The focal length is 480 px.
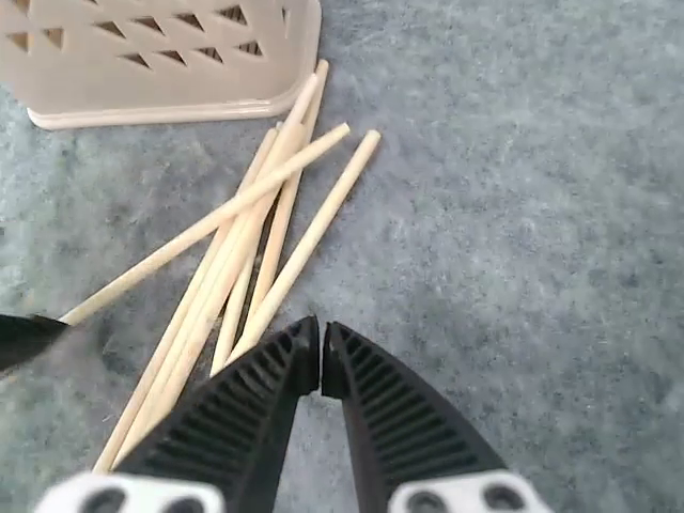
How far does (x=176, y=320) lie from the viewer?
178mm

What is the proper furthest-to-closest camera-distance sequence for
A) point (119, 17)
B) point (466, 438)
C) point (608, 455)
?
point (119, 17) > point (608, 455) > point (466, 438)

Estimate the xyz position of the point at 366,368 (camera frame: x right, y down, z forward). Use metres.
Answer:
(0.003, 0.025, 0.109)

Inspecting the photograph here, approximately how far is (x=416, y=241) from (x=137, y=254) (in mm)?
113

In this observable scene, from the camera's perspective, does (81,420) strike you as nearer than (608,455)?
No

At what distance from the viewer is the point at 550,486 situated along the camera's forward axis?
0.465 feet

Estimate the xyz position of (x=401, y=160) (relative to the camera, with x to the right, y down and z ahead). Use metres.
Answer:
(0.019, -0.038, 0.191)

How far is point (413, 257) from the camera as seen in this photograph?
17.6 cm

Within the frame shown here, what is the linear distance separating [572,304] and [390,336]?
6.1 centimetres

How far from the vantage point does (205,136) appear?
21.4cm

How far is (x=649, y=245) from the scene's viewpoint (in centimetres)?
16.2

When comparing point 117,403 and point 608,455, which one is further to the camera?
point 117,403

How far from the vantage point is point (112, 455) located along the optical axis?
16.5cm

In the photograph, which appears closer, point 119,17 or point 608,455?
point 608,455

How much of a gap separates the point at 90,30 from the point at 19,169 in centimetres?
9.0

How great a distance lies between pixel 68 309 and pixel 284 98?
0.123 m

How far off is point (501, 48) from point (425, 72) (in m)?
0.032

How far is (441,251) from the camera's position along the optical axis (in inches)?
6.87

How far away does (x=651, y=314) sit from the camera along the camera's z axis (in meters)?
0.154

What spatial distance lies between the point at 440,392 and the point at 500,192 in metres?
0.076

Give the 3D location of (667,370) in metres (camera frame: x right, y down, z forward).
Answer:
(0.096, 0.034, 0.147)

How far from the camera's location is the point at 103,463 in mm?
164

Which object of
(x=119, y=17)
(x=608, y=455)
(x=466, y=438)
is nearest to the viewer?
(x=466, y=438)
